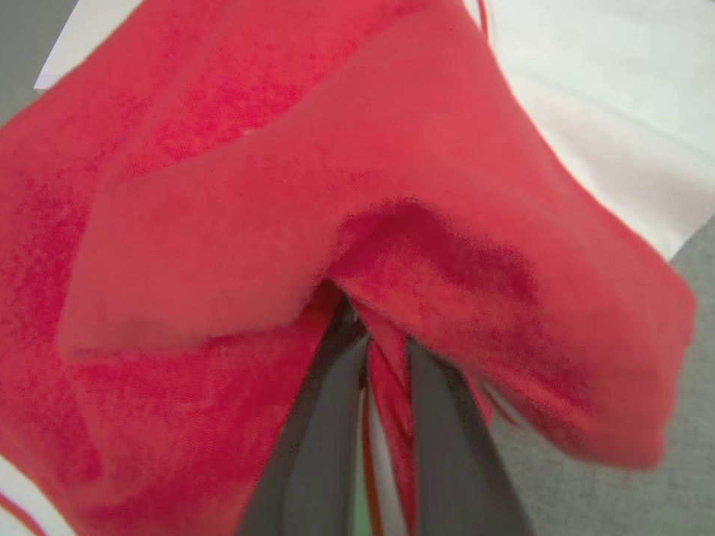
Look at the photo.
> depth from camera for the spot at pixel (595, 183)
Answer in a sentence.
The spot at pixel (595, 183) sits 11.0 centimetres from the camera.
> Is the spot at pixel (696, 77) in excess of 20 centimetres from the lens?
No
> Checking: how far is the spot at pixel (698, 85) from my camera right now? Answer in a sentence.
The distance from the camera to the spot at pixel (698, 85) comes out to 10.9 centimetres.
